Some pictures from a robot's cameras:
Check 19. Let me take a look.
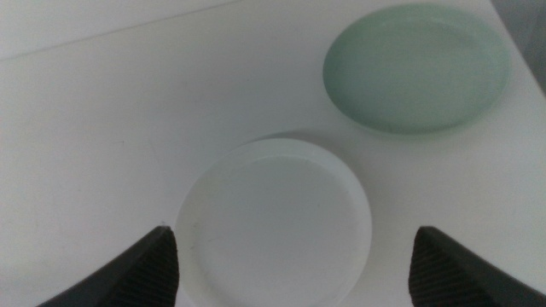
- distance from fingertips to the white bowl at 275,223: 248 mm
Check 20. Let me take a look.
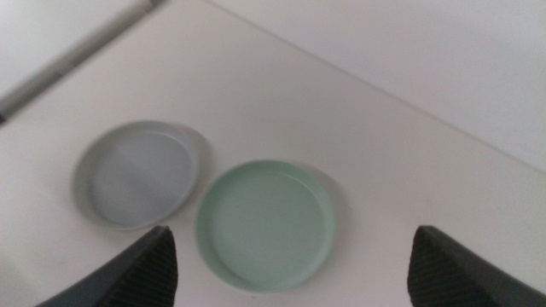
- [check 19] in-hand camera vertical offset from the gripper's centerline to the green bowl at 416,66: Up 18 mm
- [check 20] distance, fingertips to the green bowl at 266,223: 407 mm
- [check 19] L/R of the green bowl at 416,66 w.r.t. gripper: Right
